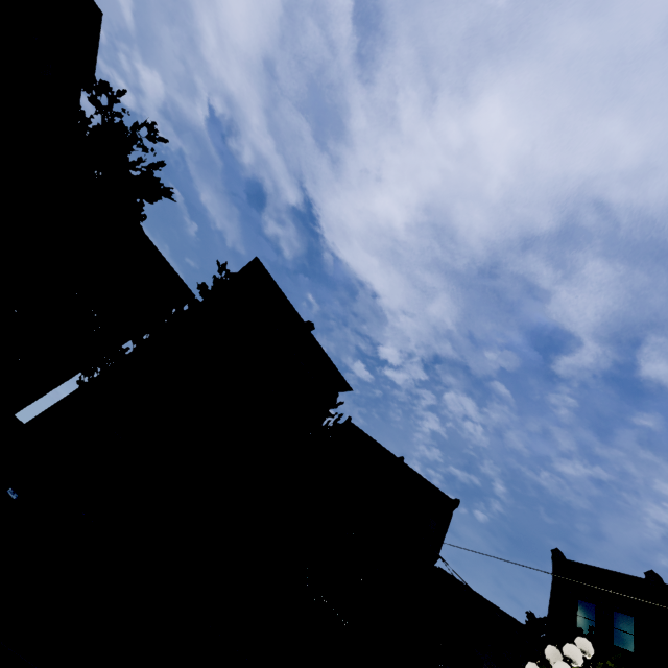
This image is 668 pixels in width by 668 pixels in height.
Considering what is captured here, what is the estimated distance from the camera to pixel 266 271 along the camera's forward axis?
22484mm

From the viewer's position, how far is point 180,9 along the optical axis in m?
78.2

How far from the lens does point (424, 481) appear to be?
25.2m

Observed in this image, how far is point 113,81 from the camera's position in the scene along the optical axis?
7619 cm

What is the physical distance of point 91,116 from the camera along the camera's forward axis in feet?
40.3

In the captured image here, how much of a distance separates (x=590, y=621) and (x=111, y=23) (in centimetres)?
11999

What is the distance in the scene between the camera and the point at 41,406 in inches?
2707

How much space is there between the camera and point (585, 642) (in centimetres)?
523

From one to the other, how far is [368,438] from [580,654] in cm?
2140

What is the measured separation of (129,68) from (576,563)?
114 metres

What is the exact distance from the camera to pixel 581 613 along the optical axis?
68.5 ft

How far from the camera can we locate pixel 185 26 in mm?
79688

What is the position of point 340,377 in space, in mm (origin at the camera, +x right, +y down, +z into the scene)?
(505, 3224, 24859)

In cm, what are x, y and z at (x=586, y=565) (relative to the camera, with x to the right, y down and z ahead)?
(1666, 1528, 2208)

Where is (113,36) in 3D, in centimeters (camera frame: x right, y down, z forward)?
(-4912, -6630, 7431)

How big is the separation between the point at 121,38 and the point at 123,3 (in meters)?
6.53
